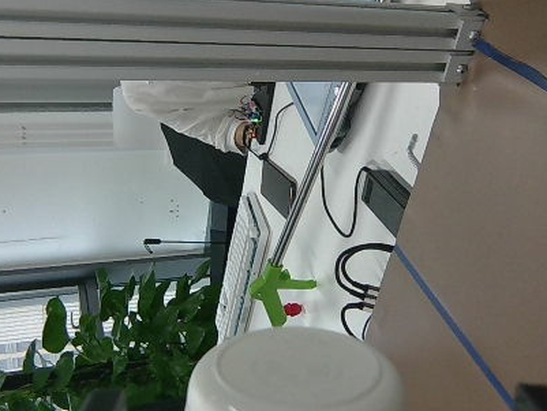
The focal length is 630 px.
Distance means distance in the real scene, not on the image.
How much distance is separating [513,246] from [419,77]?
0.522ft

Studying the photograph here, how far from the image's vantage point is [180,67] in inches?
18.06

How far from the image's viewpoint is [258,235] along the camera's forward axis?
1278 millimetres

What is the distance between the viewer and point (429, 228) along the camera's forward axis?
0.629 m

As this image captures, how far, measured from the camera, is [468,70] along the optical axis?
0.542 m

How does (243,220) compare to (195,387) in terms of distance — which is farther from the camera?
(243,220)

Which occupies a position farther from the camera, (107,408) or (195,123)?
(195,123)

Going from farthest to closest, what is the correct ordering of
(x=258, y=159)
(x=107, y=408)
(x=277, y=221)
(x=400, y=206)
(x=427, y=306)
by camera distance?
(x=258, y=159) > (x=277, y=221) > (x=400, y=206) > (x=427, y=306) > (x=107, y=408)

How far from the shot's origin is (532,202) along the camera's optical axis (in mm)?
497

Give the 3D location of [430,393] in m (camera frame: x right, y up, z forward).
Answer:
(0.158, -0.189, 0.650)

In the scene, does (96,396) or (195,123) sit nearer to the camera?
(96,396)

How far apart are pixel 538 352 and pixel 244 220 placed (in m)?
0.893

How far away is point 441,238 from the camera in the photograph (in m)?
0.612

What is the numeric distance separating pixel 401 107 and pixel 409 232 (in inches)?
7.99

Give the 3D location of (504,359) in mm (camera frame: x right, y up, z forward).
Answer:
(194, -129, 542)

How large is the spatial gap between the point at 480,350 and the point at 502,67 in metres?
0.247

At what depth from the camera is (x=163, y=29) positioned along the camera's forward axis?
1.438 ft

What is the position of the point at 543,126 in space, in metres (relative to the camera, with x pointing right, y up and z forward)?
(0.204, 0.060, 0.479)

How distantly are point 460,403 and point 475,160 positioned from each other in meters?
0.230

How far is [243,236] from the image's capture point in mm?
1359

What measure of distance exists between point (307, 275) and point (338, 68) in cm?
65.8

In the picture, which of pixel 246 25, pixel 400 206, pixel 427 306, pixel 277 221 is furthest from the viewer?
pixel 277 221

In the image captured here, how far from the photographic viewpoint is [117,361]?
9.737ft
